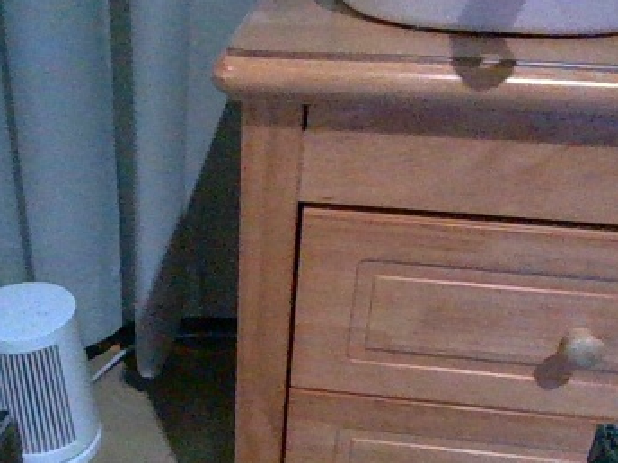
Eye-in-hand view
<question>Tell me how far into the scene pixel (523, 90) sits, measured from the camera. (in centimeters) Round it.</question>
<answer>38 cm</answer>
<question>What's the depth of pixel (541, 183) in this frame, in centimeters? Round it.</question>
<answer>41 cm</answer>
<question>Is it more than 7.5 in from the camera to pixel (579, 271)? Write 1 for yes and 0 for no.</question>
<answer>1</answer>
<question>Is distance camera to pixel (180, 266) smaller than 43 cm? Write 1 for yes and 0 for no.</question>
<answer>0</answer>
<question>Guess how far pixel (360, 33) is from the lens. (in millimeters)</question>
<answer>434 mm</answer>
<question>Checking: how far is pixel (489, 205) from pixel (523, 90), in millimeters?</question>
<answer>70 mm</answer>
